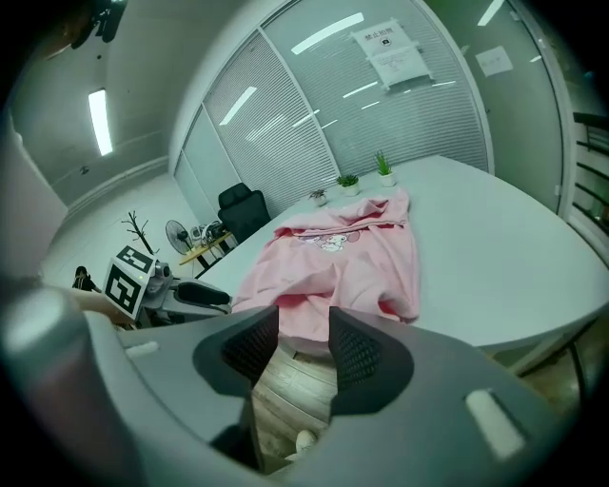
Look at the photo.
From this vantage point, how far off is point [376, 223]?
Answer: roughly 26.9 centimetres
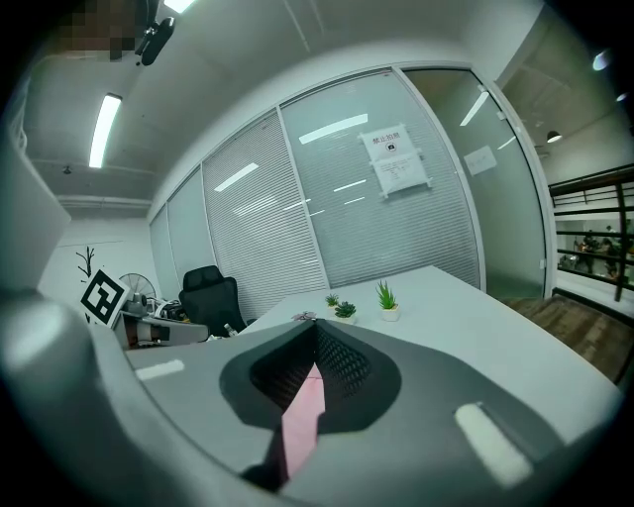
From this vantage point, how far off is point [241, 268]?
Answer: roughly 128.3 centimetres
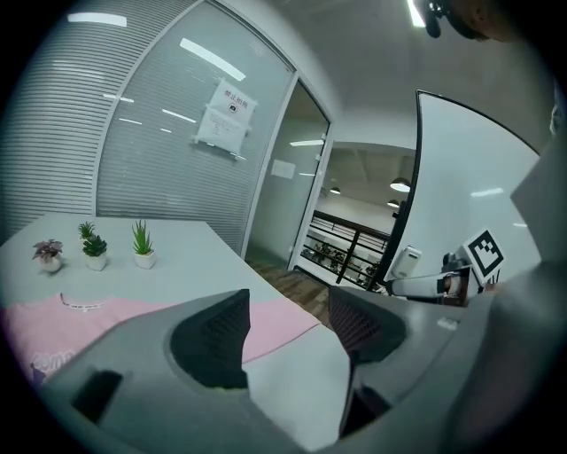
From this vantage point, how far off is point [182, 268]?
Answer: roughly 33.2 centimetres
